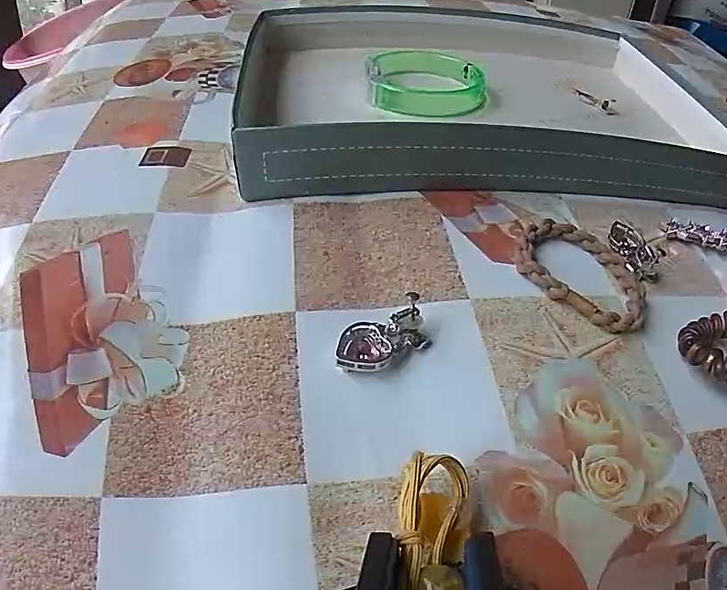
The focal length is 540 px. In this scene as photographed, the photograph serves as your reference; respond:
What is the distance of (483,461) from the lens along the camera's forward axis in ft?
0.500

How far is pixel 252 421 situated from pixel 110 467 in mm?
47

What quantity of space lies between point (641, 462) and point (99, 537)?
168mm

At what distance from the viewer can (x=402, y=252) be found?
0.218m

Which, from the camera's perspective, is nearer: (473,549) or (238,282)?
(473,549)

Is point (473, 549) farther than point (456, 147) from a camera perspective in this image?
No

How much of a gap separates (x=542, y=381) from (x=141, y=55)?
0.385m

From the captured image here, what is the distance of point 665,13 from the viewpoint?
1.343 meters

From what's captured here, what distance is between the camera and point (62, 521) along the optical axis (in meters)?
0.132

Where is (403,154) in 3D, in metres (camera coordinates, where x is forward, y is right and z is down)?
(0.234, 0.016, -0.062)

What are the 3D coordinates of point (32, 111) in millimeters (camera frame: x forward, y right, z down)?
(312, -229, -139)

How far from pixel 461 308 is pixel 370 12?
0.944 ft

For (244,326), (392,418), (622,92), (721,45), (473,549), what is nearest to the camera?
(473,549)

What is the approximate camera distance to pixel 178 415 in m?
0.163

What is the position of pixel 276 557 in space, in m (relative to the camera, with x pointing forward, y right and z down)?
(0.131, -0.025, 0.068)

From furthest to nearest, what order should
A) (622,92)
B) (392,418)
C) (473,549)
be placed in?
(622,92)
(392,418)
(473,549)

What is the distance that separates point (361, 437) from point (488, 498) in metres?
0.042

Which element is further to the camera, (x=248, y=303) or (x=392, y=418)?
(x=248, y=303)

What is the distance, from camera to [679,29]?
60.7 cm

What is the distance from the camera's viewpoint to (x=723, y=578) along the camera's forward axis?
0.121 meters

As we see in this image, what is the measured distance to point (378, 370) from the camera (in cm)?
17.6

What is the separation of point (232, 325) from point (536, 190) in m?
0.157

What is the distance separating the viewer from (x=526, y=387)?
172 mm
